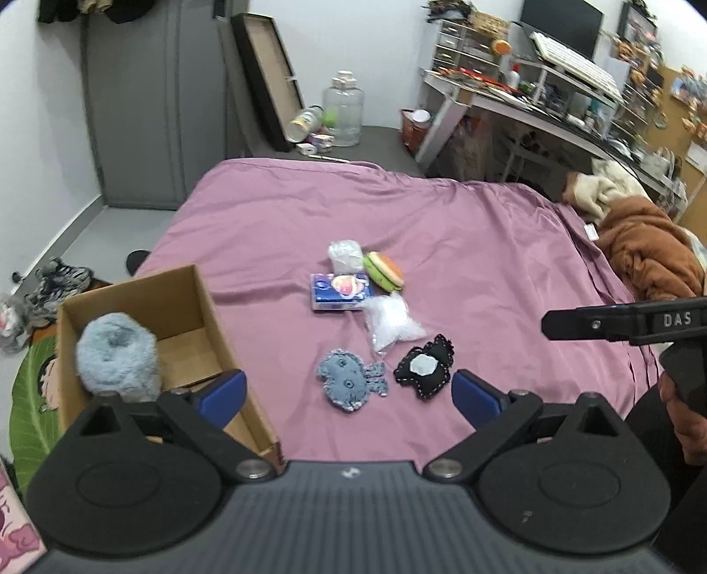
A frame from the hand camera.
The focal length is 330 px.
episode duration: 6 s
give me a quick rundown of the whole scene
A gripper is over a bed with a pink sheet, with a few small plush-like items, clear plastic bundles and a small blue pack laid out in the middle. An open cardboard box with a fluffy grey-blue item in it is on the left. Behind the bed there's a cluttered desk on the right and a grey door on the left.
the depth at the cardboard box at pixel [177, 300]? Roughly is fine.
12 inches.
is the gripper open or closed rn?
The gripper is open, with a wide gap between its two jaws.
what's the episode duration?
The episode duration is 6 s.
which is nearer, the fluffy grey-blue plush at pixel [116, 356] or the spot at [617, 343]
The fluffy grey-blue plush at pixel [116, 356].
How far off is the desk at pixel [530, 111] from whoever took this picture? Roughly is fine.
24 inches.
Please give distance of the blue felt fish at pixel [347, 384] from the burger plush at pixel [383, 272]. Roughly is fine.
6 inches.
